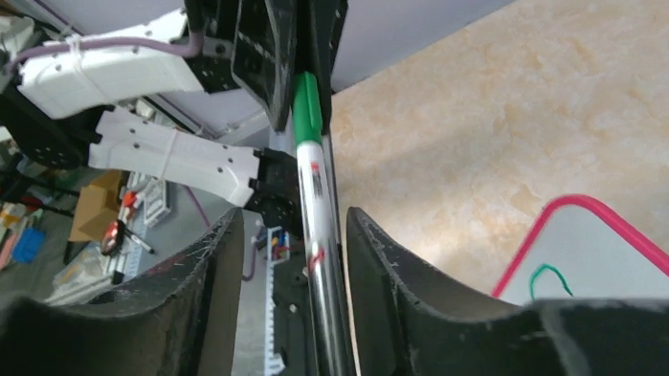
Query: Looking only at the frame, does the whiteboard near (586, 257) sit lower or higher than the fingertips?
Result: lower
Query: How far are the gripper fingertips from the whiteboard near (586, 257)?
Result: 7.1 inches
